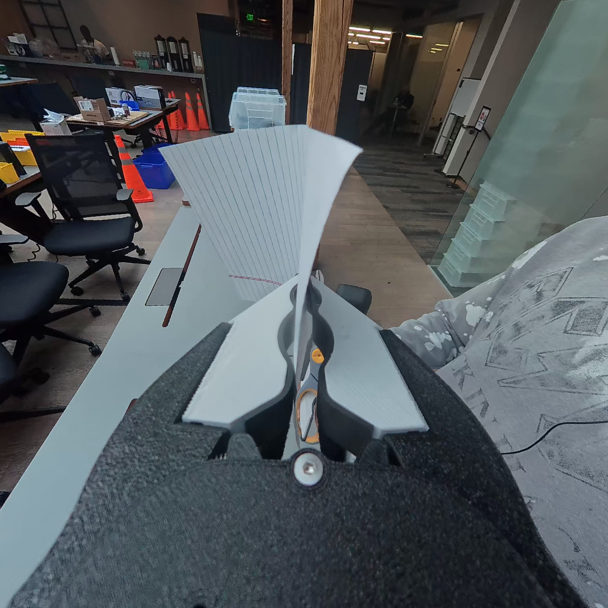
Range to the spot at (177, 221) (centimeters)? In this image, the depth of the spot at (177, 221) is roughly 152.8 cm.
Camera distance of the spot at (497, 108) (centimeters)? In camera coordinates, the spot at (497, 108) has a depth of 437.1 cm.
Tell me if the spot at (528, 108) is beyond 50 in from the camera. yes
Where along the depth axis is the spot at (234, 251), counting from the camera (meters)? Relative to the camera, the spot at (234, 251) sits at a depth of 0.186 m.
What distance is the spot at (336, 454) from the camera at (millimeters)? The spot at (336, 454) sits 278 mm from the camera.
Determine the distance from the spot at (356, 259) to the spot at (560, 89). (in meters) The spot at (560, 89) lies at a distance from the spot at (356, 259) of about 1.716 m.
